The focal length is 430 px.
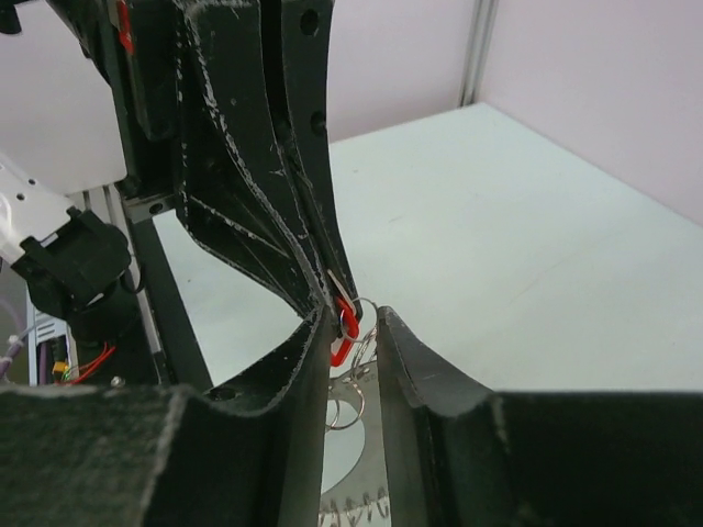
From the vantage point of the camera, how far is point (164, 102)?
139mm

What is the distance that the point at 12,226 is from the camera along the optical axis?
0.355 metres

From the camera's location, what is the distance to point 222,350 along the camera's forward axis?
467mm

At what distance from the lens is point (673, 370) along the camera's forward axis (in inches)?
17.90

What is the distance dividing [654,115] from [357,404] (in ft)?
1.993

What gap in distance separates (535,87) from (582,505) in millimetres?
894

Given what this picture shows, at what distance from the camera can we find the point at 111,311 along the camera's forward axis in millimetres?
444

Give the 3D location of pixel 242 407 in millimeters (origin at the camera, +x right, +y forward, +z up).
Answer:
(-18, 66, -22)

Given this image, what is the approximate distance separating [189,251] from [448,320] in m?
0.351

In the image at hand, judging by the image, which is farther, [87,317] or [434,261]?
[434,261]

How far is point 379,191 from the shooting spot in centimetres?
67.6

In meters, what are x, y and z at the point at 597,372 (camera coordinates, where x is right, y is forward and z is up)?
(0.256, 0.452, -0.114)

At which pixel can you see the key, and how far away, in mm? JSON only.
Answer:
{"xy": [346, 326], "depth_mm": 170}

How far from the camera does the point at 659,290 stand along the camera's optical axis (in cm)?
53.6

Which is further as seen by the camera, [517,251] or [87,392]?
[517,251]

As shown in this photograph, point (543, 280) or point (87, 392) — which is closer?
point (87, 392)

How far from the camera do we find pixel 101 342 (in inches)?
17.90

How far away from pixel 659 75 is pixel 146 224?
76.7cm
